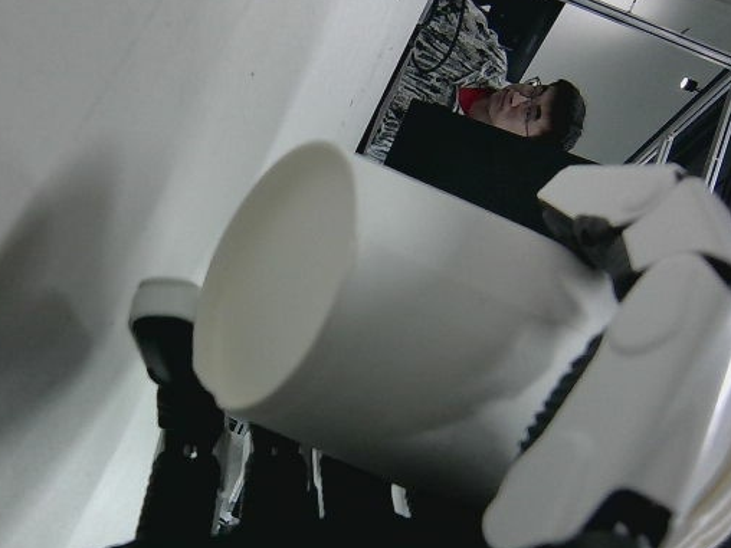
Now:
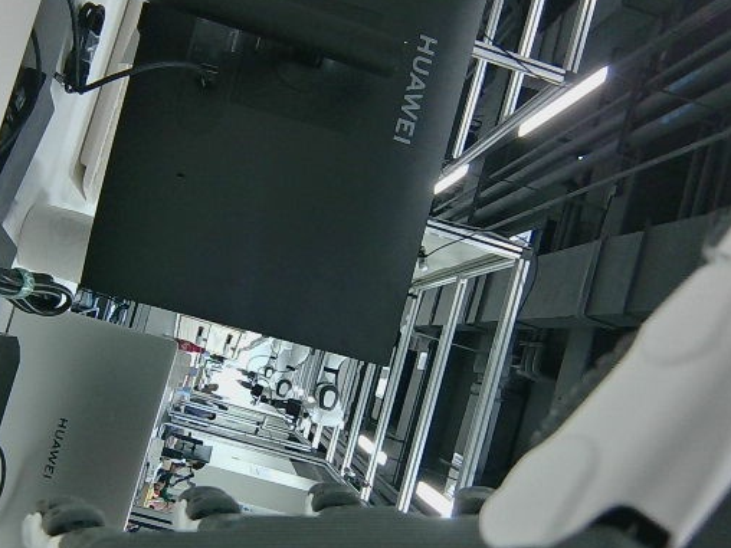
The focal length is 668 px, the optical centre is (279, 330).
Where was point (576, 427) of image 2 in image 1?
on the gripper
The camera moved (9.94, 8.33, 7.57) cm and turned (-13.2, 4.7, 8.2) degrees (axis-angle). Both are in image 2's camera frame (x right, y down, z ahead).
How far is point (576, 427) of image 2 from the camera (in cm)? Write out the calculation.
Match in image 1: it moves with the camera, so can't triangulate
Depth by eye ≈ 9.6 cm
